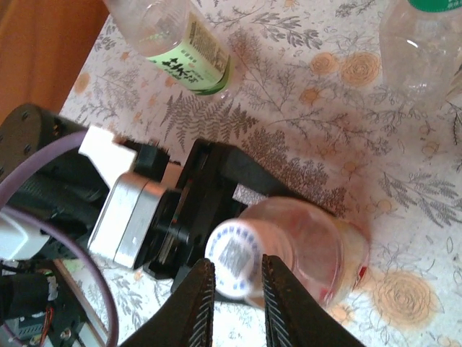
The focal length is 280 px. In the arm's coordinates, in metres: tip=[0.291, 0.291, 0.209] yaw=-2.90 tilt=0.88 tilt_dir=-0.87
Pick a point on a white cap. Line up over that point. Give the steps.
White cap: pixel (233, 257)
Spot straight below the gripper: (250, 269)
Error right in the picture ≈ -0.006 m
Error up in the picture ≈ 0.005 m
Picture right, in the arm's axes = (cos(yaw), sin(yaw)) = (cos(-2.90), sin(-2.90)) = (-0.971, -0.239)
Picture up, in the arm's axes = (-sin(yaw), cos(yaw)) = (0.239, -0.971)
Move = error right × picture right + error up × picture up = -0.006 × (-0.971, -0.239) + 0.005 × (0.239, -0.971) = (0.007, -0.003) m
Target = tip + move = (0.291, 0.291) + (0.007, -0.003) = (0.298, 0.288) m
Length of the move = √(0.007² + (-0.003)²) = 0.008 m
Lined up to begin with (within 0.02 m)? 0.008 < 0.02, so yes
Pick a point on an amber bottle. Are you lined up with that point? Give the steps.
Amber bottle: pixel (318, 253)
Spot straight below the gripper: (250, 269)
Error right in the picture ≈ 0.016 m
Error up in the picture ≈ 0.005 m
Picture right, in the arm's axes = (cos(yaw), sin(yaw)) = (cos(-2.90), sin(-2.90)) = (-0.971, -0.239)
Picture up, in the arm's axes = (-sin(yaw), cos(yaw)) = (0.239, -0.971)
Move = error right × picture right + error up × picture up = 0.016 × (-0.971, -0.239) + 0.005 × (0.239, -0.971) = (-0.014, -0.009) m
Target = tip + move = (0.291, 0.291) + (-0.014, -0.009) = (0.277, 0.282) m
Length of the move = √((-0.014)² + (-0.009)²) = 0.017 m
Lined up (within 0.02 m)? 0.017 < 0.02, so yes
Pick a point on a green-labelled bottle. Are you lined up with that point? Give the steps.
Green-labelled bottle: pixel (184, 43)
Spot straight below the gripper: (250, 269)
Error right in the picture ≈ -0.093 m
Error up in the picture ≈ 0.195 m
Picture right, in the arm's axes = (cos(yaw), sin(yaw)) = (cos(-2.90), sin(-2.90)) = (-0.971, -0.239)
Picture up, in the arm's axes = (-sin(yaw), cos(yaw)) = (0.239, -0.971)
Move = error right × picture right + error up × picture up = -0.093 × (-0.971, -0.239) + 0.195 × (0.239, -0.971) = (0.137, -0.167) m
Target = tip + move = (0.291, 0.291) + (0.137, -0.167) = (0.428, 0.124) m
Length of the move = √(0.137² + (-0.167)²) = 0.216 m
Lined up (within 0.02 m)? 0.216 ≥ 0.02, so no
